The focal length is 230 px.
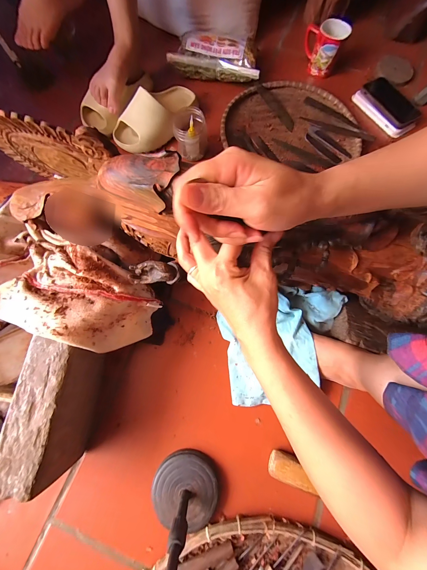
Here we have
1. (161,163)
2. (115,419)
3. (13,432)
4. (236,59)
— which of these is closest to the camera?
(161,163)

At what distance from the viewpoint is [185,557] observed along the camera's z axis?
0.358m

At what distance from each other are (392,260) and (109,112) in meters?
0.656

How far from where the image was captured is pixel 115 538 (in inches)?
14.63

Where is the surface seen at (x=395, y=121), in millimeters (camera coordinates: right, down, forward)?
(466, -416, 592)

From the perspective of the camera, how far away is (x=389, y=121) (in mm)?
595

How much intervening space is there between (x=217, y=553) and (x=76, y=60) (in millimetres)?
1185

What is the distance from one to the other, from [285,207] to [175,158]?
170 mm

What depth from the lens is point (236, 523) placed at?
36.8cm

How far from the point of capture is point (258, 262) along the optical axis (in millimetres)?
236

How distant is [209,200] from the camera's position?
0.159 m

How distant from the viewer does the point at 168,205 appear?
28.2 cm

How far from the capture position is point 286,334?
0.431m

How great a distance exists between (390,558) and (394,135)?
804 mm

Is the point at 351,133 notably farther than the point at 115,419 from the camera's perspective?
Yes

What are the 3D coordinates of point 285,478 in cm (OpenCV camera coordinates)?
(11.7, 31.5, 37.7)

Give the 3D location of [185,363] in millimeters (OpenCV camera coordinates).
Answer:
(-54, 153, 451)

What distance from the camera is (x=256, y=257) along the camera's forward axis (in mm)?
240

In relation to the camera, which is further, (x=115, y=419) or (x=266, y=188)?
(x=115, y=419)

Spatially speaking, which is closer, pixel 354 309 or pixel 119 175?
pixel 119 175

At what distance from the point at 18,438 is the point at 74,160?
14.87 inches

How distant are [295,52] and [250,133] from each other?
0.298 m

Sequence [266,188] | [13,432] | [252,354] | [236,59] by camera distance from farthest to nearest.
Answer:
[236,59] → [13,432] → [252,354] → [266,188]
